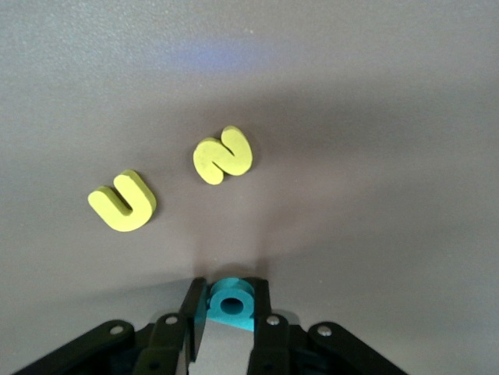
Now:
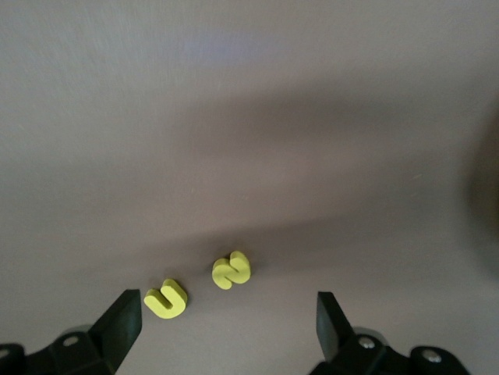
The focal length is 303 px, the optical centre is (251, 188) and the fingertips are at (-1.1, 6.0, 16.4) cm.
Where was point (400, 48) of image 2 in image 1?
out of view
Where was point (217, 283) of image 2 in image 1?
[200, 174]
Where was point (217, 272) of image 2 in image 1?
[202, 153]
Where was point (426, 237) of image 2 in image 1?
out of view
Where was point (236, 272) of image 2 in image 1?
[231, 156]
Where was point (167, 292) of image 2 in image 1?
[124, 188]
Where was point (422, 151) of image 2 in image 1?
out of view
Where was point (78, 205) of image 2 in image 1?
out of view
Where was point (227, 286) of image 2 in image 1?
[216, 179]
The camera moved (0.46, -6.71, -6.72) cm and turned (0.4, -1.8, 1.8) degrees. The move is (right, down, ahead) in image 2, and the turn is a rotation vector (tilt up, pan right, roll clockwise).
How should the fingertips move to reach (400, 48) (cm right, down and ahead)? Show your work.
In image 1: out of view, so can't triangulate
Depth by eye ≈ 16.0 cm
Right of the camera ≈ 8.0 cm
Down from the camera ≈ -7.5 cm
Offset = (right, down, depth) − fingertips = (8.0, -7.5, 16.0) − (-1.1, 6.0, 16.4) = (9.1, -13.5, -0.4) cm
Between the fingers? no
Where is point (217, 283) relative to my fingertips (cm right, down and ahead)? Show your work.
In image 1: (200, 174)
Lens distortion: small
Without the rotation = (200, 174) rotated by (-0.4, 1.8, -1.8) degrees = (209, 178)
Shift in y = 178 − 283 = -105 px
Pixels from centre = 178 − 188 = -10 px
Depth = (focal length × move down − pixels from centre × move ahead) ÷ shift = (303 × (-6.71) − (-10) × (-6.72)) ÷ (-105) = (-2033.13 − 67.2) ÷ (-105) = -2100.33 ÷ (-105) = 20.0 cm
Right of the camera = (x − centre x) × depth ÷ focal length = (217 − 251) × 20.0 ÷ 303 = -2.2 cm
Down from the camera = (y − centre y) × depth ÷ focal length = (283 − 188) × 20.0 ÷ 303 = 6.3 cm
Offset = (right, down, depth) − fingertips = (-2.2, 6.3, 20.0) − (-1.1, 6.0, 16.4) = (-1.1, 0.3, 3.6) cm
Between the fingers? no
